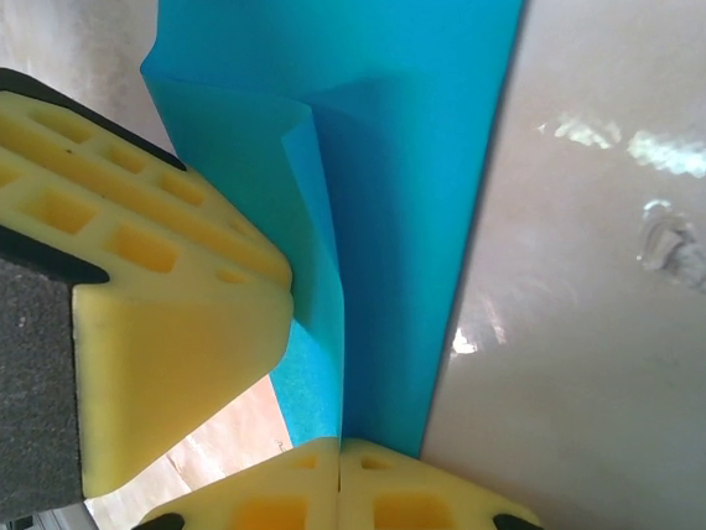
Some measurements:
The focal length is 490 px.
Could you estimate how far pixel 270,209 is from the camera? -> approx. 9.4 cm
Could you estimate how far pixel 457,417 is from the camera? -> approx. 7.7 cm
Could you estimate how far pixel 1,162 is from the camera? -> approx. 6.3 cm
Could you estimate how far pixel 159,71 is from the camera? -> approx. 10.7 cm
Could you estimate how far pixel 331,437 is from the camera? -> approx. 8.8 cm
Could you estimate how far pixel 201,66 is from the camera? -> approx. 9.9 cm
